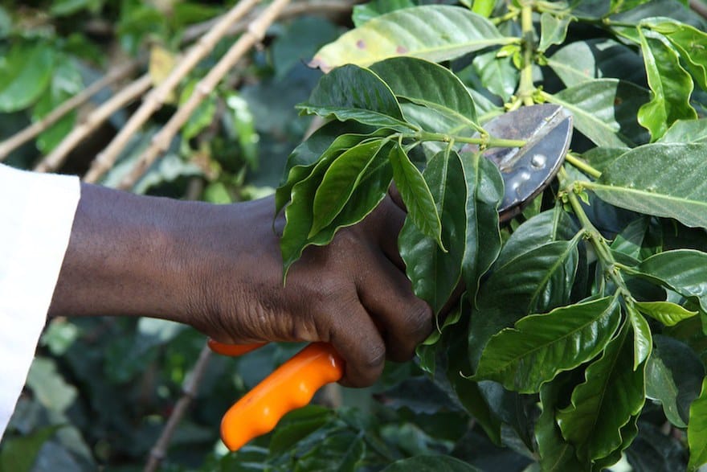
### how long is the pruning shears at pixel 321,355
approx. 8.2 inches

